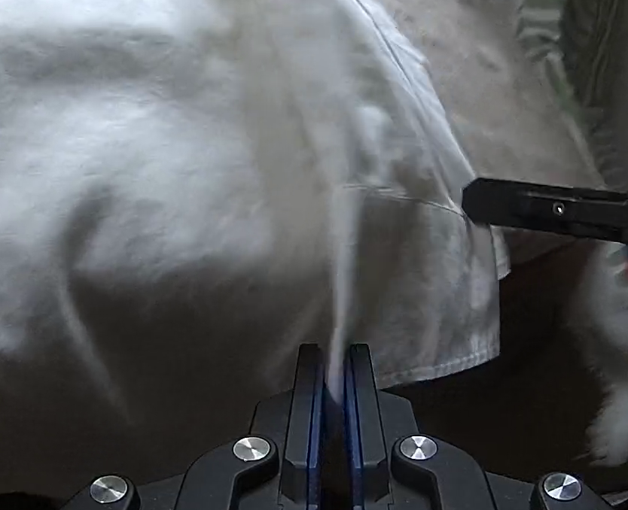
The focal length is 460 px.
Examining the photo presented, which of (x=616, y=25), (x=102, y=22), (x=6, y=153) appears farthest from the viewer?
(x=616, y=25)

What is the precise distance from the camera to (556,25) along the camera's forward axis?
59.6 cm

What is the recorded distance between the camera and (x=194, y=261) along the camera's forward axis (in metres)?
0.096

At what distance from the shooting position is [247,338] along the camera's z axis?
0.353 feet

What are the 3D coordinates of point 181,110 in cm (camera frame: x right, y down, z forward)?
(-3.2, -3.5, 10.4)

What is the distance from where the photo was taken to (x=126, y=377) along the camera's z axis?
8.4cm

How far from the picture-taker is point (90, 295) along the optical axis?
0.255ft

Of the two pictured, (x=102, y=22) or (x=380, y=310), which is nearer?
(x=102, y=22)

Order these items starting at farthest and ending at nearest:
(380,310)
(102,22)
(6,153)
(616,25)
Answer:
1. (616,25)
2. (380,310)
3. (102,22)
4. (6,153)

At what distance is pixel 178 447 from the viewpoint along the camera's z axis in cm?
9.5

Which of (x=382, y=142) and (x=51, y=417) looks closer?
(x=51, y=417)

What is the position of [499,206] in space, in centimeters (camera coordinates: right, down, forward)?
(6.5, -1.7, 15.2)

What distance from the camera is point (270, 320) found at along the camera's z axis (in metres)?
0.112

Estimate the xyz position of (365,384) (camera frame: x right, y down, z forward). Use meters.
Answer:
(0.011, 0.029, 0.100)

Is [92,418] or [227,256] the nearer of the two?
[92,418]

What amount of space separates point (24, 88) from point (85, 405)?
0.063 metres

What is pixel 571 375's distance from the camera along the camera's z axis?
0.613m

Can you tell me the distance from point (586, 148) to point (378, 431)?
0.663 m

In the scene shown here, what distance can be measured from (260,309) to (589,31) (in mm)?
952

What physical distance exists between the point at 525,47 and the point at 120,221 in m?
0.739

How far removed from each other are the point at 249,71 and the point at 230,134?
2.7 cm

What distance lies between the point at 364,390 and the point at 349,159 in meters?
0.067

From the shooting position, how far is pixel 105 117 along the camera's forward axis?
0.087m
